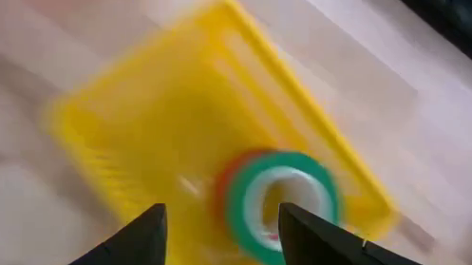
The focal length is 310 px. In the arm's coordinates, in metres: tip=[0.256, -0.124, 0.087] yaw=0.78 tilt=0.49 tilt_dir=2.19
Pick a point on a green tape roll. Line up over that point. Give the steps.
Green tape roll: pixel (237, 210)
Spot straight below the gripper: (203, 212)
Offset right in the picture: about 0.016 m
Offset up in the picture: about 0.001 m
Picture right, in the arm's axes = (cos(yaw), sin(yaw)) = (cos(0.78), sin(0.78)) = (0.711, 0.703)
Picture up, in the arm's axes = (-sin(yaw), cos(yaw)) = (-0.703, 0.711)
Move = offset right * picture right + offset up * picture up = 0.016 * (0.711, 0.703) + 0.001 * (-0.703, 0.711) = (0.011, 0.012) m
Target = tip + move = (0.256, -0.124) + (0.011, 0.012) = (0.267, -0.112) m
Length of the move = sqrt(0.011^2 + 0.012^2) = 0.016 m
Lined up already (within 0.02 m)? 0.016 < 0.02, so yes
